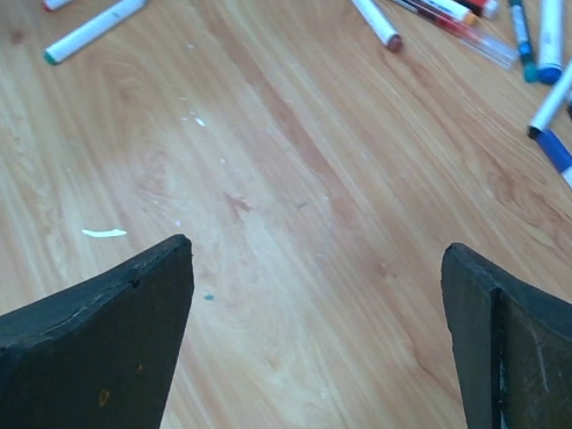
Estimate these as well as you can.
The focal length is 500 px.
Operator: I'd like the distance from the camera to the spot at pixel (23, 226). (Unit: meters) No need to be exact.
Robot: Approx. 0.39 meters
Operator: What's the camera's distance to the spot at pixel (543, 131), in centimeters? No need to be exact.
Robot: Approx. 32 centimeters
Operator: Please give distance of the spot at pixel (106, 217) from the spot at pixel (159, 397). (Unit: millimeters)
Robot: Approx. 275 millimeters
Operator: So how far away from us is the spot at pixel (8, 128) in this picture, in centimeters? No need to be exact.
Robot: Approx. 42 centimeters
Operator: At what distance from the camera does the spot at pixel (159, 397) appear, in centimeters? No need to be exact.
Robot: Approx. 13 centimeters
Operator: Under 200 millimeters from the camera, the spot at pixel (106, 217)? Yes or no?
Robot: No
